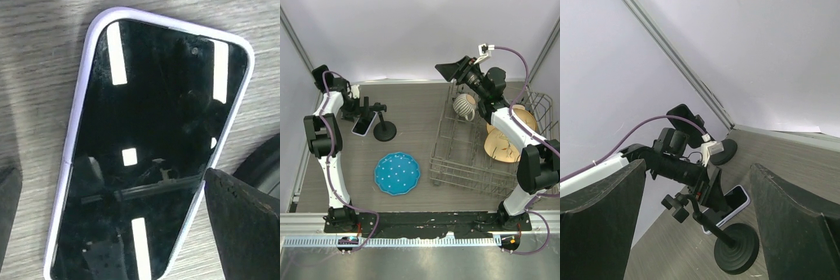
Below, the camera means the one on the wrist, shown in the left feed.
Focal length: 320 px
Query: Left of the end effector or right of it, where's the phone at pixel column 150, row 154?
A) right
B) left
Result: A
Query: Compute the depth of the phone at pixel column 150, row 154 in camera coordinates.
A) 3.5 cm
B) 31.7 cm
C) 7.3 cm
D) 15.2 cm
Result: D
